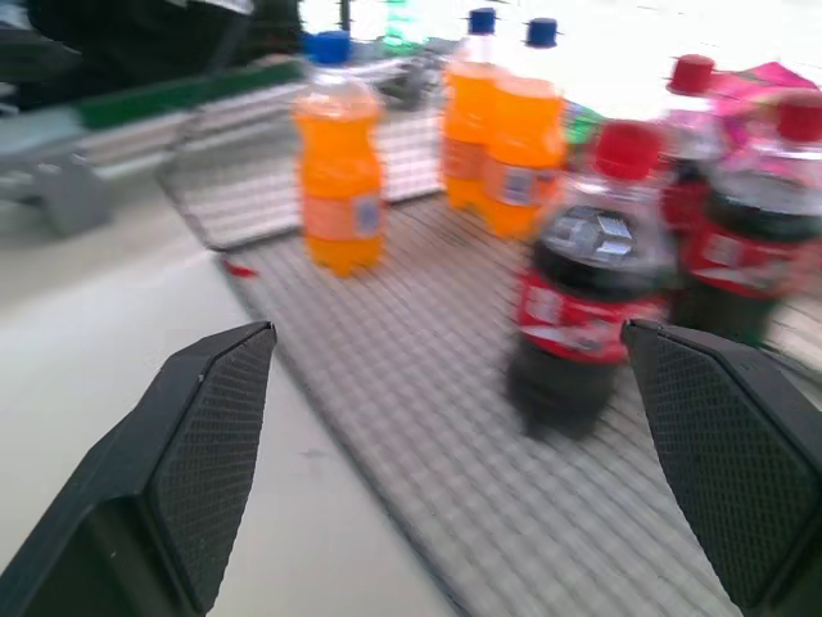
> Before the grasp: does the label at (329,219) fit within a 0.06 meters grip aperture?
Yes.
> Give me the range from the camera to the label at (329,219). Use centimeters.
34.0 centimeters.
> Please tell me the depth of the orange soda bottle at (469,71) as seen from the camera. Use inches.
15.4 inches.
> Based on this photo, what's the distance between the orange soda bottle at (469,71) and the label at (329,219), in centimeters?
16.6 centimeters.
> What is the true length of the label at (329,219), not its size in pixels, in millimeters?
55 millimeters.
